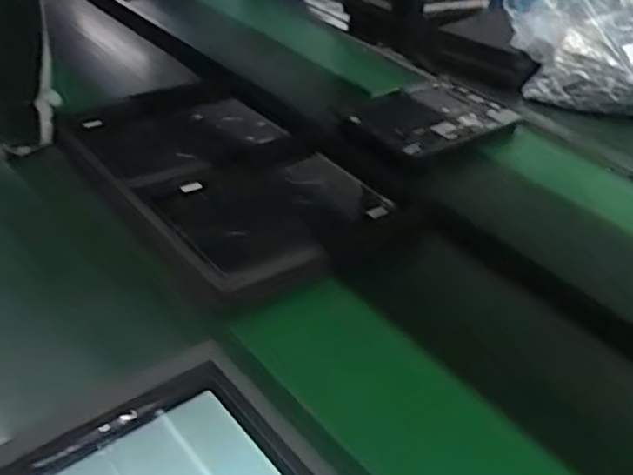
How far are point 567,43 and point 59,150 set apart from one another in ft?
2.674

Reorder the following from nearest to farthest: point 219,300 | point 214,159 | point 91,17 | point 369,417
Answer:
point 369,417
point 219,300
point 214,159
point 91,17

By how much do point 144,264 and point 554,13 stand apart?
2.660 feet

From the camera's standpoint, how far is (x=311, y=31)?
52.27 inches

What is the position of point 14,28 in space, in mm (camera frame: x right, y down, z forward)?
(-323, -223, 722)

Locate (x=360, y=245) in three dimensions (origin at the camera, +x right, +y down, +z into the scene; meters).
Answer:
(0.050, 0.009, 0.766)

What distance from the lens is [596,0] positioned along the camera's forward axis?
1.206 m

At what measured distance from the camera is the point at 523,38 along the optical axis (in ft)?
3.784

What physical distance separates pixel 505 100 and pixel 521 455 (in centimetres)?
70.3

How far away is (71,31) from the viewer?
1.160m

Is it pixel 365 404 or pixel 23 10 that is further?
pixel 23 10

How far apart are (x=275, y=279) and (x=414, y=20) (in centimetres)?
74.5

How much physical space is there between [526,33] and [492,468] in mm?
838

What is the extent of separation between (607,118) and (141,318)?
0.837 metres

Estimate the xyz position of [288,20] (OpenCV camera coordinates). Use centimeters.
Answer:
(-5.6, -43.3, 135.0)

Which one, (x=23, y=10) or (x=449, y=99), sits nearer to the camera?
(x=23, y=10)

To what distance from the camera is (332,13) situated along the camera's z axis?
137.8cm

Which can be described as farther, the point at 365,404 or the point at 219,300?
the point at 219,300

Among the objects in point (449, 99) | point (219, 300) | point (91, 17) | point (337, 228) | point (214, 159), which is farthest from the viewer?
point (91, 17)

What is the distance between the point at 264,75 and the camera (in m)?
1.406

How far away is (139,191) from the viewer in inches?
29.58

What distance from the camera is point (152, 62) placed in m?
1.291

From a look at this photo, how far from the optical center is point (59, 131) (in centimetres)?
82.3
